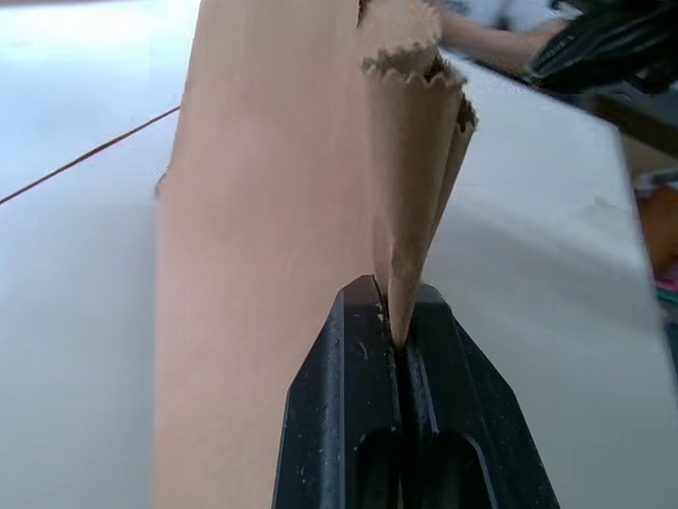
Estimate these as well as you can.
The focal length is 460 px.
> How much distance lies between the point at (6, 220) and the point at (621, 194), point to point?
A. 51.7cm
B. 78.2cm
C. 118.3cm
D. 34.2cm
A
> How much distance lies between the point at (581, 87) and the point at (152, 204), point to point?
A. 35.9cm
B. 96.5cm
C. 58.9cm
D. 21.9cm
D
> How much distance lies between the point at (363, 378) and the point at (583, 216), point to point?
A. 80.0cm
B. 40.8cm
B
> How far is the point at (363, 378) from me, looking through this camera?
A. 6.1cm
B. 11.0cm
A
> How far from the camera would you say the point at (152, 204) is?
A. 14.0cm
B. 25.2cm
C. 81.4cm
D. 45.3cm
B
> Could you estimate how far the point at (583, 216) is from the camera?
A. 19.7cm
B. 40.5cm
B
